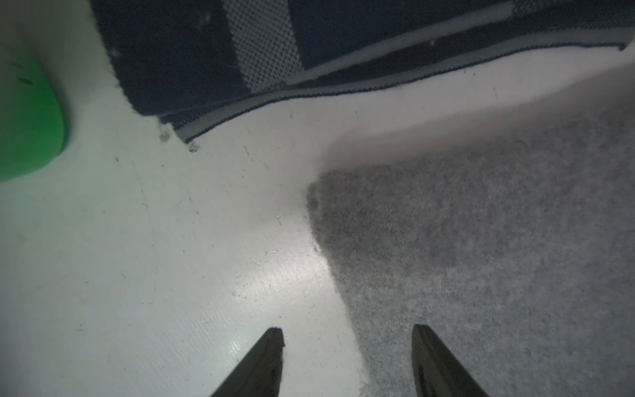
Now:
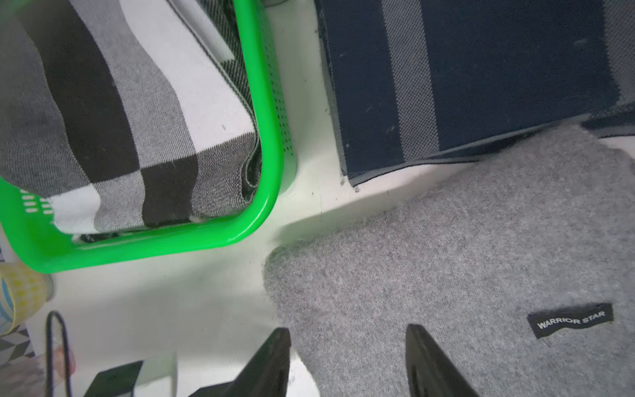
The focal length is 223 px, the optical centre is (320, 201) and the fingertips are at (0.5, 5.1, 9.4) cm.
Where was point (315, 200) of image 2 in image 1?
[126, 171]
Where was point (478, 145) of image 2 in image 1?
[371, 58]
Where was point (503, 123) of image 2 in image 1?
[397, 10]
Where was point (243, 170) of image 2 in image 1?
out of view
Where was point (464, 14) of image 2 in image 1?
out of view
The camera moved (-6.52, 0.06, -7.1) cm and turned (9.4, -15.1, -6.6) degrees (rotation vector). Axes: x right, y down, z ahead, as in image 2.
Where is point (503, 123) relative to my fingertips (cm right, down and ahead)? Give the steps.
In image 1: (397, 10)
Lens distortion: small
Without the rotation = (397, 10) rotated by (-9.4, 15.1, 6.6) degrees = (478, 58)
Shift in y = 58 - 123 = -65 px
Pixels from centre = 58 - 201 = -143 px
Depth = (focal length × move down - pixels from centre × move ahead) / shift = (223 × 0.06 - (-143) × (-7.1)) / (-65) = (13.38 - 1015.3) / (-65) = -1001.92 / (-65) = 15.4 cm
Right of the camera ≈ 12.7 cm
Down from the camera ≈ -5.1 cm
Offset = (right, down, depth) - fingertips = (12.7, -5.1, 15.4) - (0.5, 5.1, 9.4) = (12.2, -10.2, 6.0) cm
Would closing now pinch that exact spot? no
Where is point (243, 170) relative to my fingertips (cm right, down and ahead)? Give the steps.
In image 1: out of view, so can't triangulate
Depth by eye ≈ 17.5 cm
Right of the camera = (x - centre x) × depth / focal length = (243 - 320) × 17.5 / 223 = -6.0 cm
Down from the camera = (y - centre y) × depth / focal length = (170 - 201) × 17.5 / 223 = -2.4 cm
Offset = (right, down, depth) - fingertips = (-6.0, -2.4, 17.5) - (0.5, 5.1, 9.4) = (-6.5, -7.5, 8.1) cm
Would closing now pinch that exact spot? no
